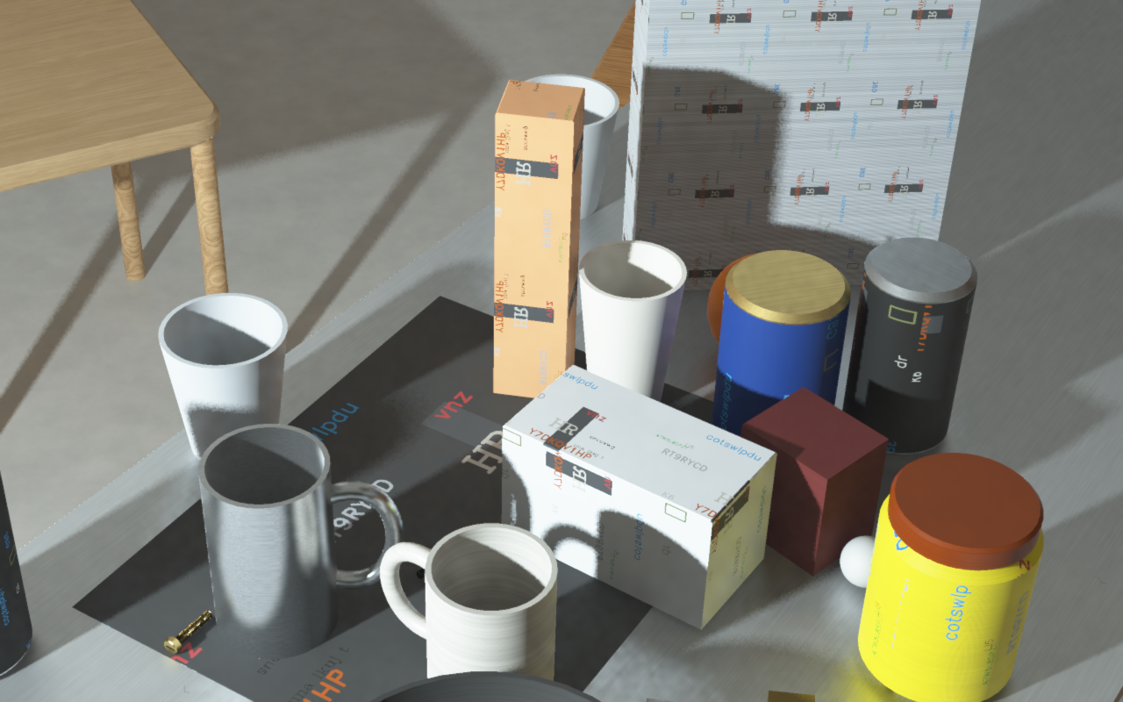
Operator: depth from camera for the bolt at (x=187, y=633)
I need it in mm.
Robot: 993
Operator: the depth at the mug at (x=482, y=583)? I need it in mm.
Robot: 971
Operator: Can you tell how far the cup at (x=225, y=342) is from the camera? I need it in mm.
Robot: 1123
